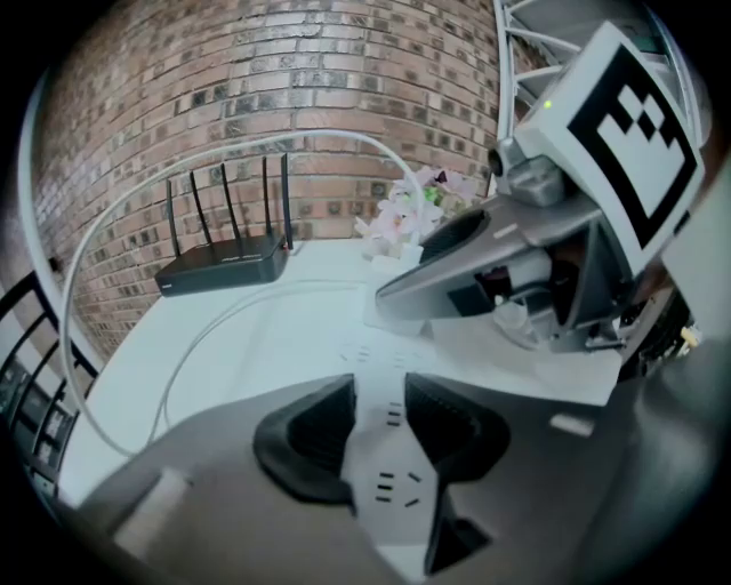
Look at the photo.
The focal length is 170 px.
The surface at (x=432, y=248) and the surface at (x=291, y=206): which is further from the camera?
surface at (x=291, y=206)
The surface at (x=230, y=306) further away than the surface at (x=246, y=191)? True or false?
False.
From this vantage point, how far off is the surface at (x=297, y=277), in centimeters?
29.2
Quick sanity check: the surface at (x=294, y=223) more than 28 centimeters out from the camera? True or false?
True.
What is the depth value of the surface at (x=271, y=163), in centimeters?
34.6
